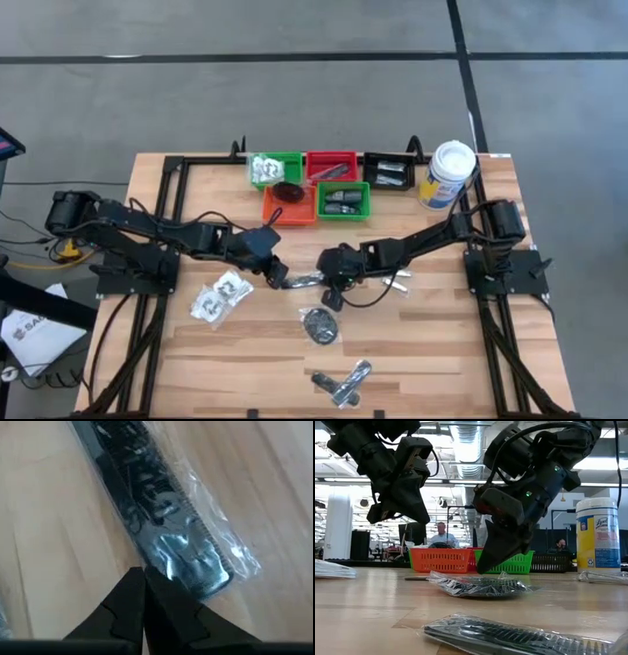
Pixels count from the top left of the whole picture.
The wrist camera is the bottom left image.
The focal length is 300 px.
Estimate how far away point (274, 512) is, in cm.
11.7
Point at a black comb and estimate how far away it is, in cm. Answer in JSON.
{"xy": [141, 527], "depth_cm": 12.8}
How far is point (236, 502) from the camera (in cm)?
12.1
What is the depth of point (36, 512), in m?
0.142
